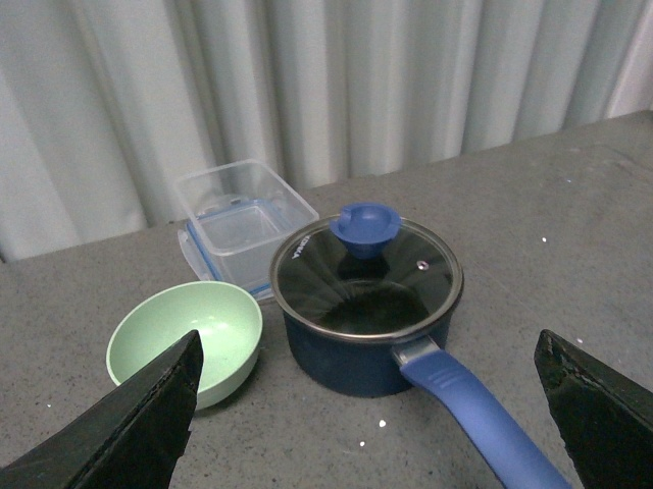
> Okay, how far behind the spot at (420,402) does the spot at (4,306) sit?
128 millimeters
> I want to know how far the spot at (157,142) is from the camera.
560 millimeters
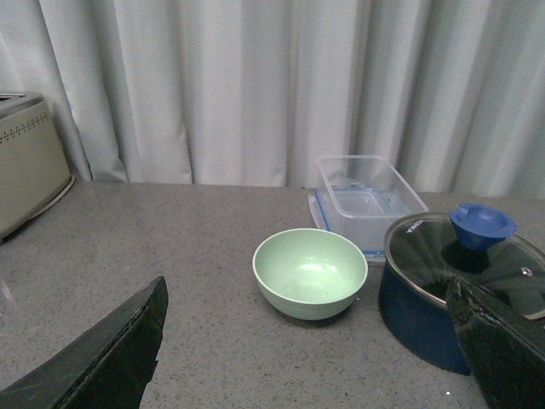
> Okay, how far behind the spot at (470,298) does the spot at (124,135) sit?
568 millimeters
> I want to know how far the spot at (185,121) is from the camera.
632 millimeters
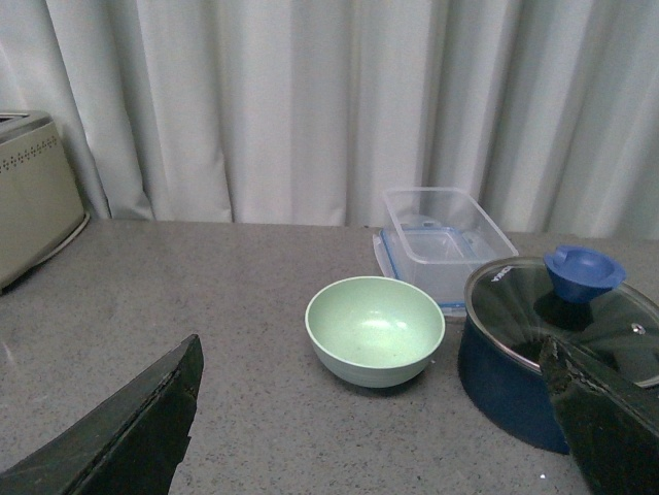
> Okay, how far behind the spot at (484,383) does the green bowl at (376,328) sit?
95 millimeters
> I want to know how far the spot at (622,57) is from the camera.
569 millimeters
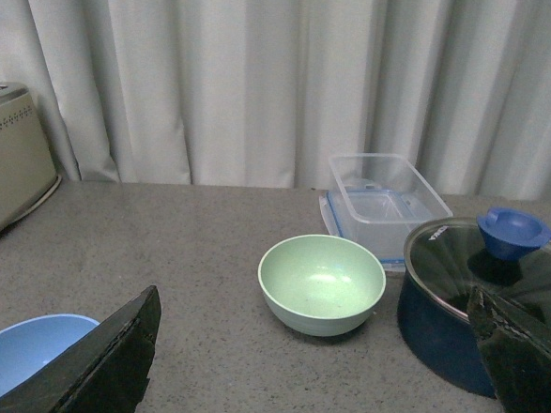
> Okay, how far behind the spot at (497,237) does the spot at (38,194) sit?
321 millimeters
> I want to know how far the spot at (68,244) is from the camera.
537 millimeters
